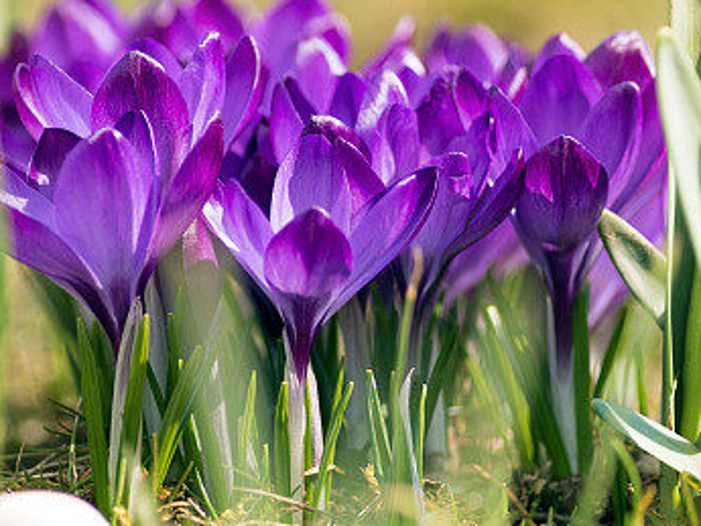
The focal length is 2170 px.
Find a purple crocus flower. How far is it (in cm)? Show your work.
Location: (584, 171)
Edges: (567, 443), (604, 41)
Size in pixels = sqrt((604 - 567)^2 + (443 - 41)^2) = 404 px
Real size ≈ 8.6 cm
Distance from the camera = focal length * real size / size in pixels = 2170 * 8.6 / 404 = 46.2 cm
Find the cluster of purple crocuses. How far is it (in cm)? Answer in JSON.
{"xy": [320, 159], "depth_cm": 43.0}
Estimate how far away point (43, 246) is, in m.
0.42
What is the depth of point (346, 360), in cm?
46.5
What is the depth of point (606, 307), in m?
0.49
